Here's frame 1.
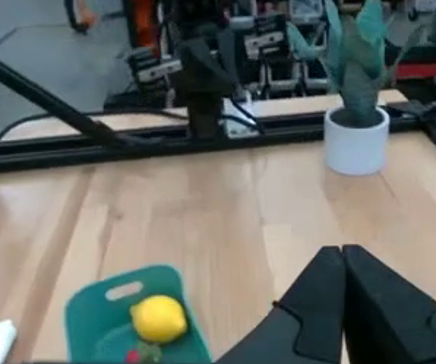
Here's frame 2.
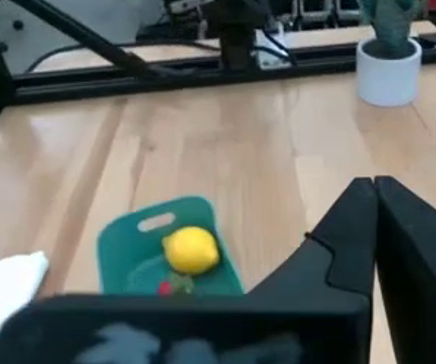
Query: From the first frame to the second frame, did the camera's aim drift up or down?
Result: Down
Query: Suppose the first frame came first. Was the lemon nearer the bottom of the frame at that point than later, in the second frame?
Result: Yes
